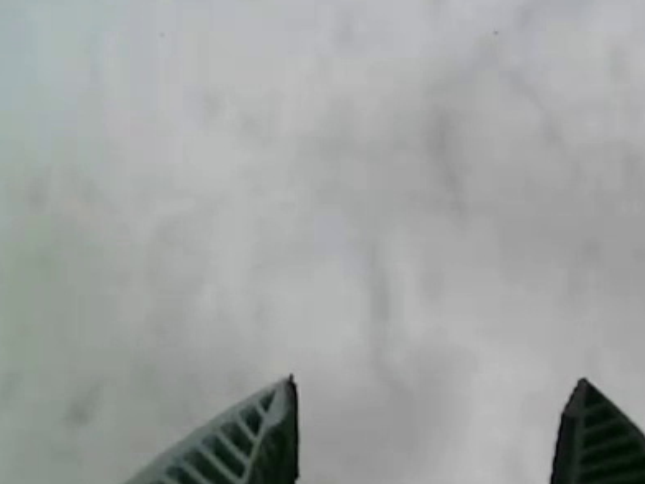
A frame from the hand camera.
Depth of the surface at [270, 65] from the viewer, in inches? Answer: 7.6
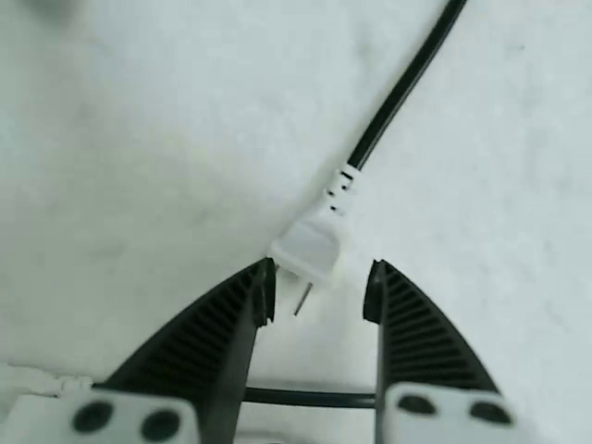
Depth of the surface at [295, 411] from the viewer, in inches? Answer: 6.6
